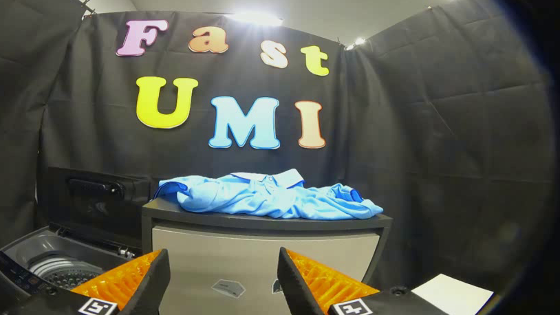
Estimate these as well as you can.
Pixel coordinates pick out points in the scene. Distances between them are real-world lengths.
Euclidean pixel <240, 16>–pixel <300, 44>: 0.46 m
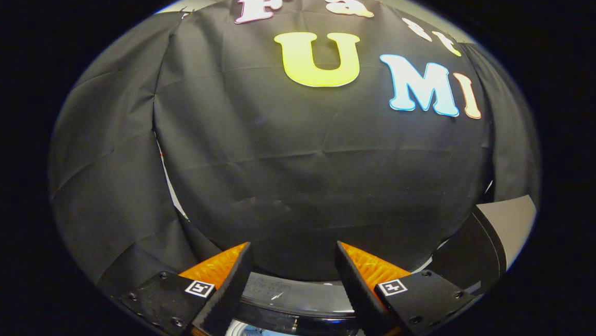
Euclidean pixel <195, 243>–pixel <405, 123>: 1.02 m
